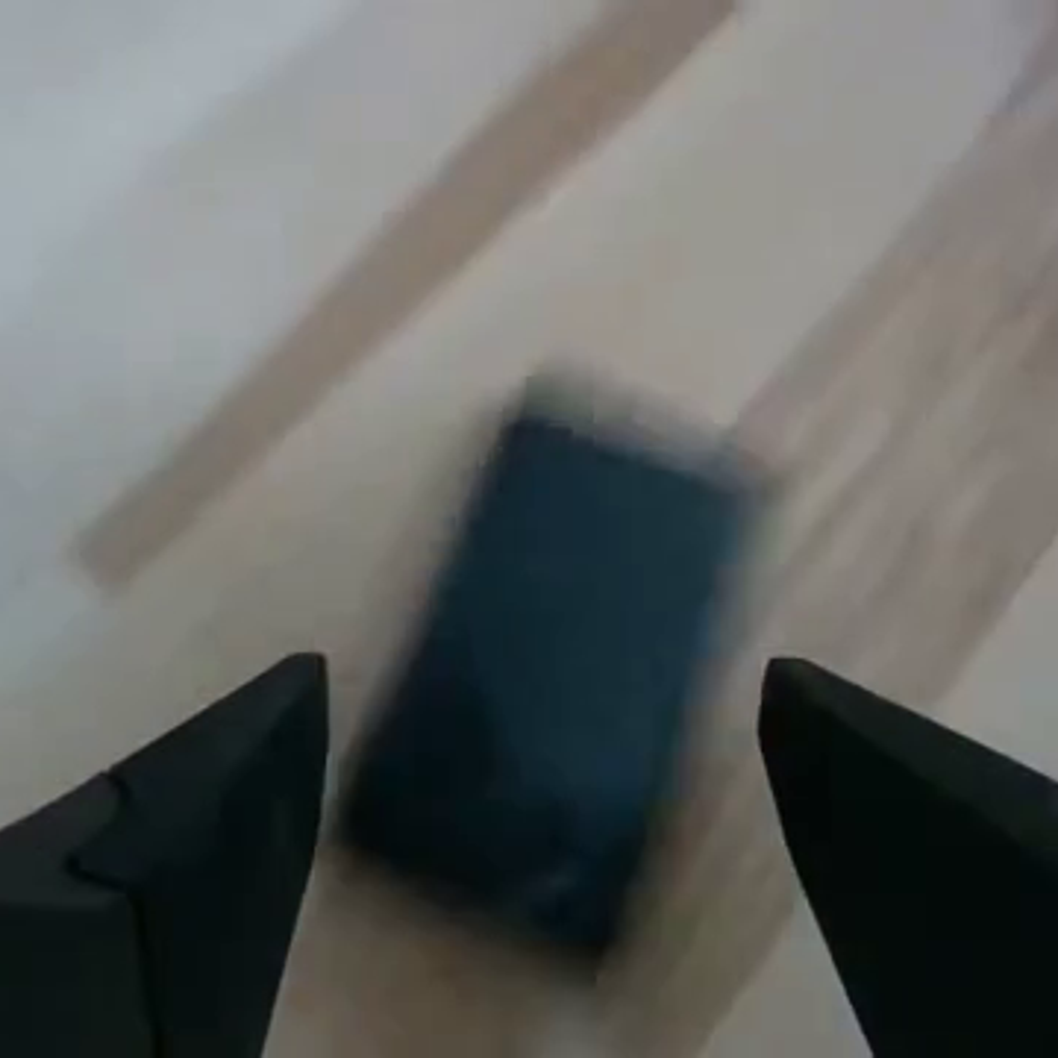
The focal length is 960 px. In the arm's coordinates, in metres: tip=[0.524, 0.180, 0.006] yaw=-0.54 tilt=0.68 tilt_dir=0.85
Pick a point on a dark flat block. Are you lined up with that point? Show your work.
Dark flat block: at (559, 677)
Spot straight below the gripper: (550, 698)
Offset right in the picture ≈ 0.001 m
Offset up in the picture ≈ 0.003 m
Picture right, in the arm's axes = (cos(yaw), sin(yaw)) = (cos(-0.54), sin(-0.54)) = (0.858, -0.514)
Picture up, in the arm's axes = (-sin(yaw), cos(yaw)) = (0.514, 0.858)
Move = offset right · picture right + offset up · picture up = 0.001 · (0.858, -0.514) + 0.003 · (0.514, 0.858) = (0.002, 0.002) m
New position = tip + move = (0.524, 0.180) + (0.002, 0.002) = (0.526, 0.182) m
Distance to move = √(0.002² + 0.002²) = 0.003 m
Lined up (within 0.02 m)? 0.003 < 0.02, so yes
